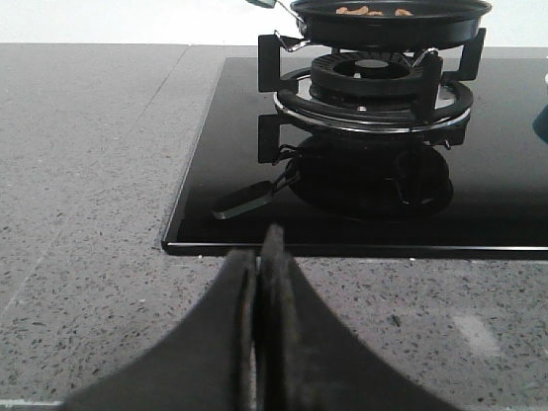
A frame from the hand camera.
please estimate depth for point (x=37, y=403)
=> 17.3 centimeters.
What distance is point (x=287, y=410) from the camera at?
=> 7.0 centimeters.
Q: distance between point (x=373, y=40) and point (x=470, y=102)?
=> 13.0 centimeters.
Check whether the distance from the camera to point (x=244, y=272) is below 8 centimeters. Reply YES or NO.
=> NO.
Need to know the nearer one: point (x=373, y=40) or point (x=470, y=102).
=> Point (x=373, y=40).
